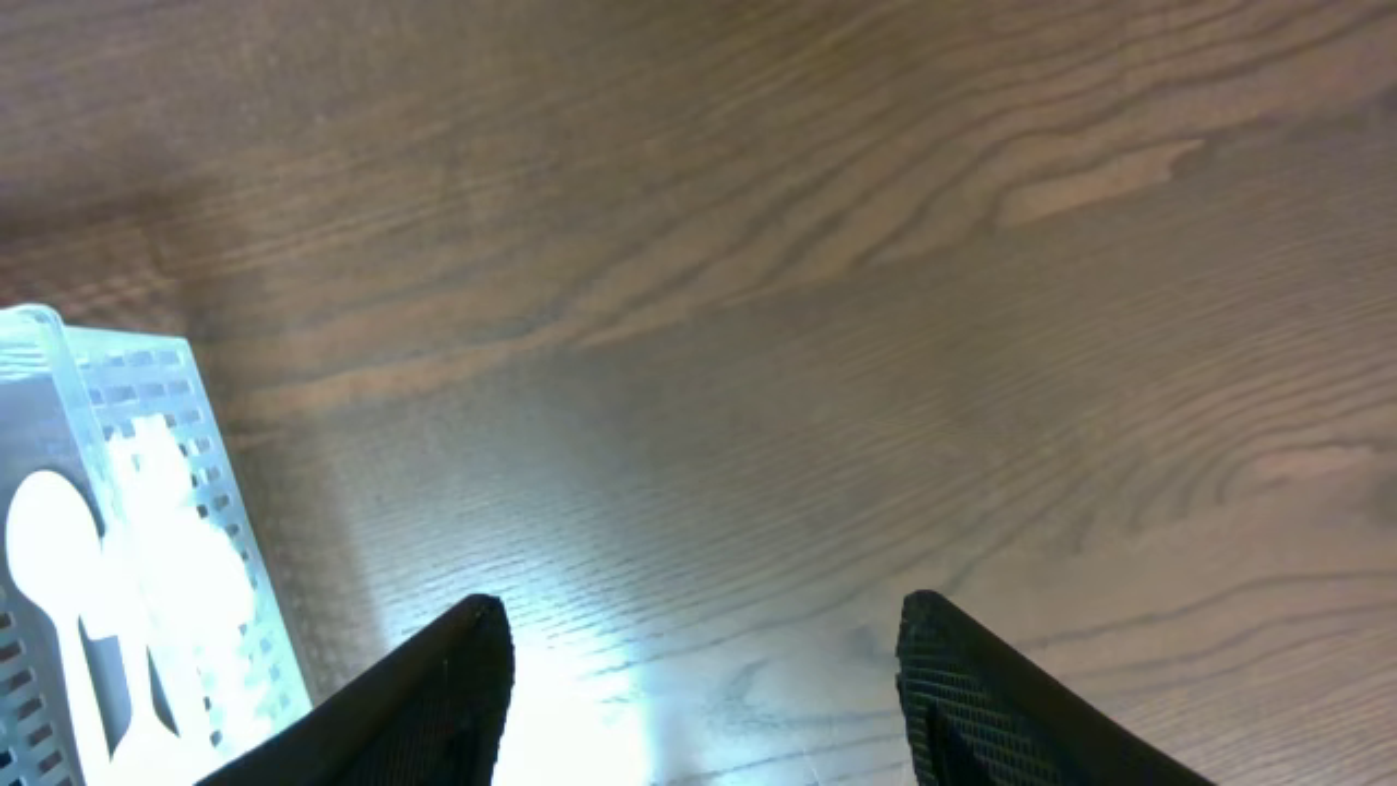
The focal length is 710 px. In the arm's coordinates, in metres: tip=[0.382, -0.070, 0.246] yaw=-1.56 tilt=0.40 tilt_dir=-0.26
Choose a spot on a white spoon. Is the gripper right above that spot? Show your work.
White spoon: pixel (51, 527)
Going straight down, the gripper lands at: (634, 438)
Error right in the picture ≈ -0.266 m
Error up in the picture ≈ -0.039 m
Picture right, in the arm's axes = (cos(yaw), sin(yaw)) = (cos(-1.56), sin(-1.56)) = (0.011, -1.000)
Picture up, in the arm's axes = (-sin(yaw), cos(yaw)) = (1.000, 0.011)
Move = error right × picture right + error up × picture up = -0.266 × (0.011, -1.000) + (-0.039) × (1.000, 0.011) = (-0.042, 0.266) m
New position = tip + move = (0.382, -0.070) + (-0.042, 0.266) = (0.340, 0.196) m
Distance to move = √((-0.042)² + 0.266²) = 0.269 m
Lined up (within 0.02 m)? 0.269 ≥ 0.02, so no
